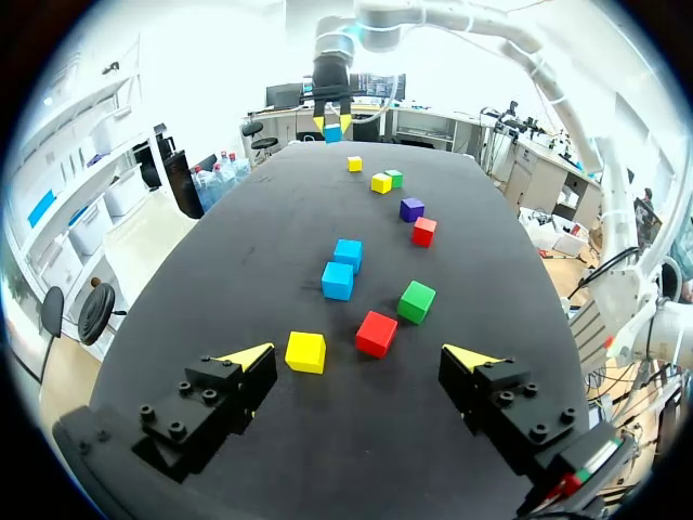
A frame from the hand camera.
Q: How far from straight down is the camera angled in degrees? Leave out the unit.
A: 46
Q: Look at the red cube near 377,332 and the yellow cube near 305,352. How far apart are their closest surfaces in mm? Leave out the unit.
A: 29
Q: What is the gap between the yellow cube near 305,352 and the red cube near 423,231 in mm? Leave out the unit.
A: 204
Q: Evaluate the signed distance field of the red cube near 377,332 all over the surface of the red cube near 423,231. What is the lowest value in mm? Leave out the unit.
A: 155
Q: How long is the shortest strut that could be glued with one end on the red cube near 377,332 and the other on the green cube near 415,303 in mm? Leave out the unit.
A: 26
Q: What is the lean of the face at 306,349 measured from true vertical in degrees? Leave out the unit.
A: 89
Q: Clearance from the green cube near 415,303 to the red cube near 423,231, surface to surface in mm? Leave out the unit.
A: 101
